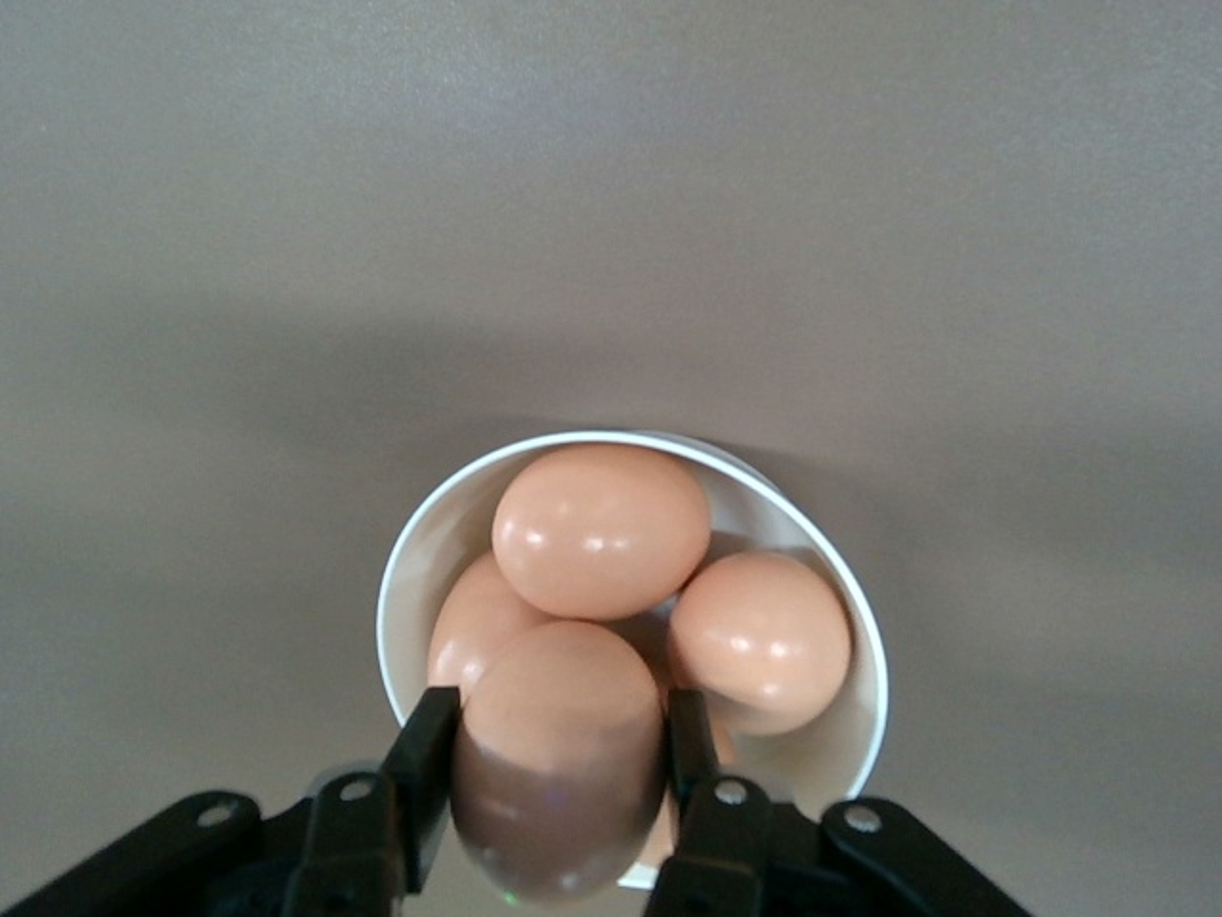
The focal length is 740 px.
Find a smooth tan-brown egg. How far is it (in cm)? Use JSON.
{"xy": [558, 746], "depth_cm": 12.9}
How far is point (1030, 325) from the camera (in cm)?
16.9
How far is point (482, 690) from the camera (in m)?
0.143
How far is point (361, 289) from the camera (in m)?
0.206
